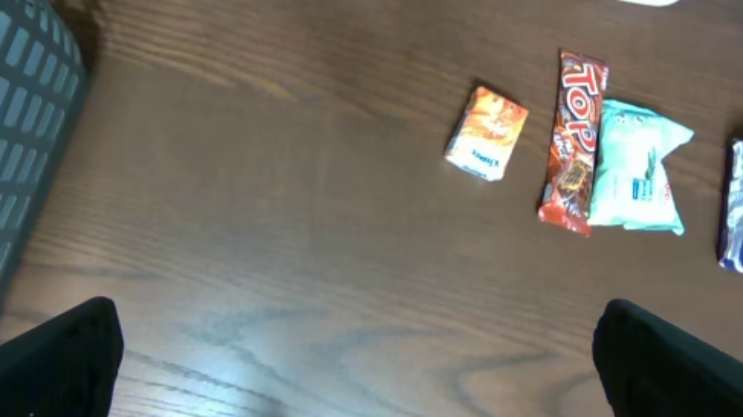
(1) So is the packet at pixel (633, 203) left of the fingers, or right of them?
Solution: Right.
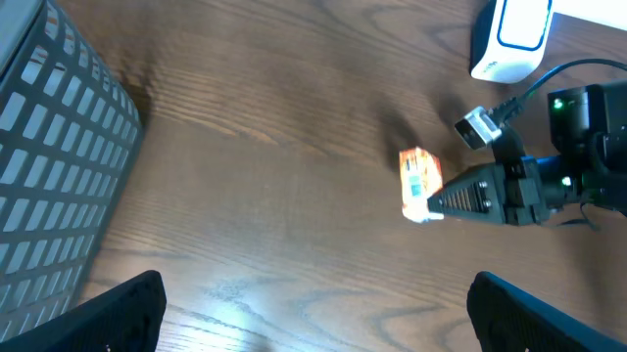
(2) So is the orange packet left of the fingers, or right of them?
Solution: Right.
